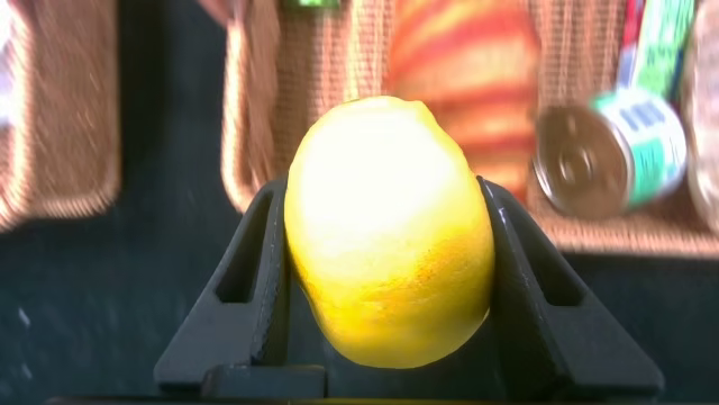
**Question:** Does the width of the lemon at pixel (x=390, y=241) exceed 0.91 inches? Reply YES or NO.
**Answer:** YES

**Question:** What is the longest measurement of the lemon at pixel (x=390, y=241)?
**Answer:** Roughly 3.3 inches at its longest.

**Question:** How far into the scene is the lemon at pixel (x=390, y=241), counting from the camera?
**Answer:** That's 3.7 inches.

